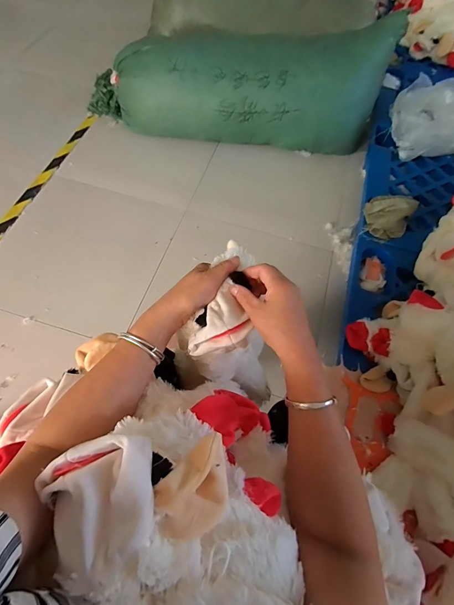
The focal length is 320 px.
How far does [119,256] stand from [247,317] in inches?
34.39

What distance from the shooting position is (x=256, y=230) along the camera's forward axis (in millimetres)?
1253

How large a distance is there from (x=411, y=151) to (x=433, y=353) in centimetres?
91.8

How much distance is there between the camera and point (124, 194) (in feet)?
4.204

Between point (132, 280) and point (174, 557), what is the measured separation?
968 millimetres

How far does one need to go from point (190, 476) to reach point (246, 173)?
4.312 ft

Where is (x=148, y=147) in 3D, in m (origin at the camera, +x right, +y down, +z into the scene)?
(-0.343, -0.676, 1.414)

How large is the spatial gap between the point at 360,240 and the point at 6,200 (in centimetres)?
146.4

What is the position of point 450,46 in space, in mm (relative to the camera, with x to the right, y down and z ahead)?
(1143, -1310, 1658)

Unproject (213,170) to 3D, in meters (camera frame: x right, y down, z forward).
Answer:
(-0.058, -0.570, 1.396)

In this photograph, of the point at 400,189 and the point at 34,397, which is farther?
the point at 400,189

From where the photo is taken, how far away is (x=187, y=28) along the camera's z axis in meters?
1.597

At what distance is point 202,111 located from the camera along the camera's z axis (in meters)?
1.305

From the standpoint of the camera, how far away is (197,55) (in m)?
1.240

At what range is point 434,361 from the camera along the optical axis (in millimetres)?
777

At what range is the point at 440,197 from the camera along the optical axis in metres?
1.242

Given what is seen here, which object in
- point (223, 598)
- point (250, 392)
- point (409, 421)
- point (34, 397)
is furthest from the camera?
point (409, 421)

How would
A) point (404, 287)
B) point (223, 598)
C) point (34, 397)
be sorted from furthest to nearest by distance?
point (404, 287), point (34, 397), point (223, 598)

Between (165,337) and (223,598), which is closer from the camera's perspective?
(223,598)

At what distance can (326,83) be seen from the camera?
1.232 m

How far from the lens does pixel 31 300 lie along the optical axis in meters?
1.065

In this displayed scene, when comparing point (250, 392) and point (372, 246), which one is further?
point (372, 246)

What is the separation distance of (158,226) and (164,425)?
0.983 metres
